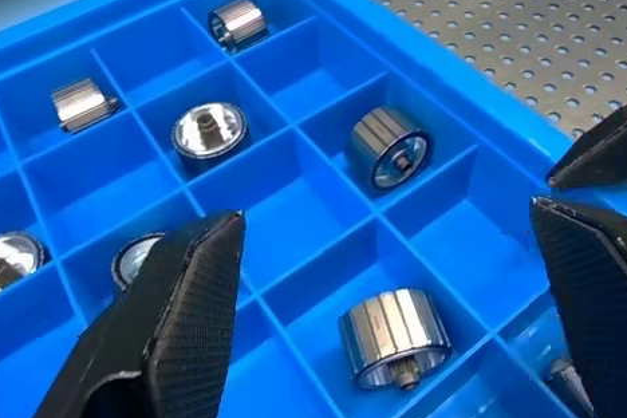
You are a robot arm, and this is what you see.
A string stretched from the blue tray at x=146, y=38 to the shiny metal roller at x=394, y=335 would measure 19.8 cm.
To fit around the shiny metal roller at x=394, y=335, the fingers should spread 3.2 cm.
For the blue tray at x=146, y=38 versus the shiny metal roller at x=394, y=335, the deeper object is the blue tray.
